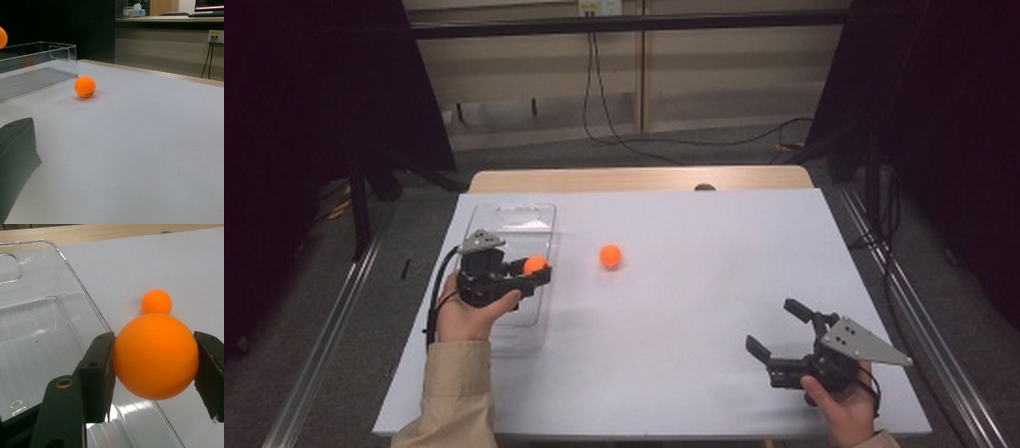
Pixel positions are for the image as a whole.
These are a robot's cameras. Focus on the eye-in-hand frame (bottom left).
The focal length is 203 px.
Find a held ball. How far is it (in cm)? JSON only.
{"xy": [156, 357], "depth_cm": 7.2}
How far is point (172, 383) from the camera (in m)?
0.07
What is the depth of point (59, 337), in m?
0.22
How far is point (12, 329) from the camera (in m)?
0.22
